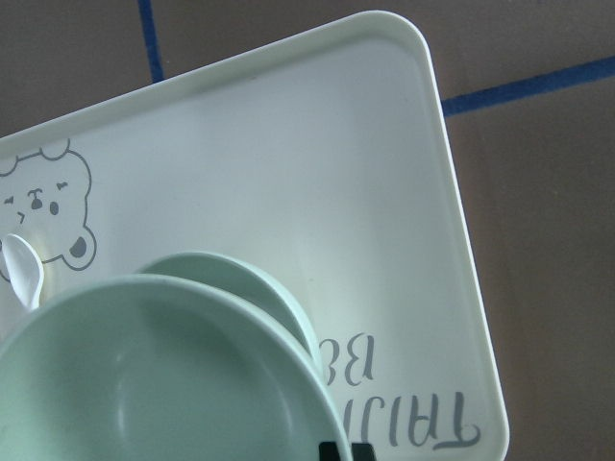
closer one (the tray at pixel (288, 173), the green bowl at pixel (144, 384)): green bowl
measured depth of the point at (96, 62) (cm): 32.7
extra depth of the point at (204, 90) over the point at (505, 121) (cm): 5.7
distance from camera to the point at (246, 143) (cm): 28.7
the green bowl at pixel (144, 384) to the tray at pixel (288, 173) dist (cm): 14.5
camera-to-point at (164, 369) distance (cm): 19.5
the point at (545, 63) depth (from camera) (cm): 23.4
